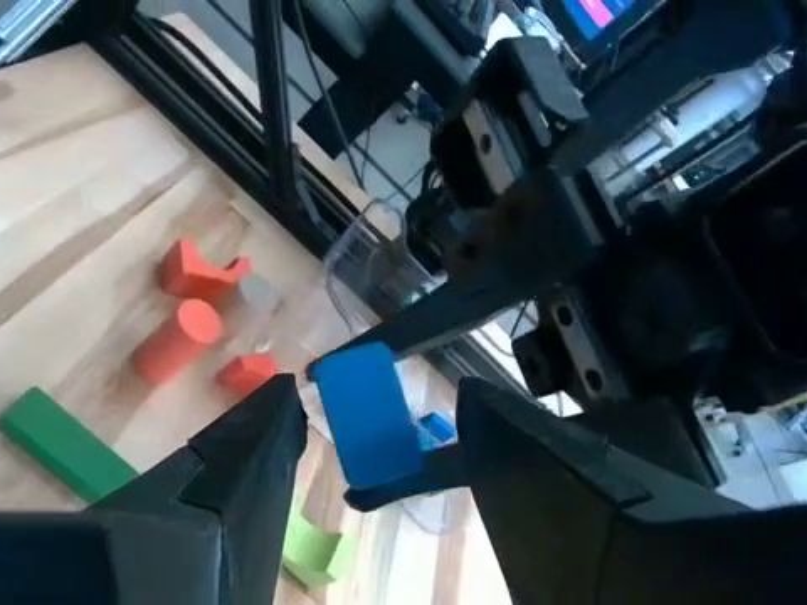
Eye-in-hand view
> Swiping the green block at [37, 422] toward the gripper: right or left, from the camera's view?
right
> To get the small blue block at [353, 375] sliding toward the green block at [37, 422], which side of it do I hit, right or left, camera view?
right
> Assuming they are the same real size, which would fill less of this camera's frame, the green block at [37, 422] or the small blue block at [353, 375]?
the green block
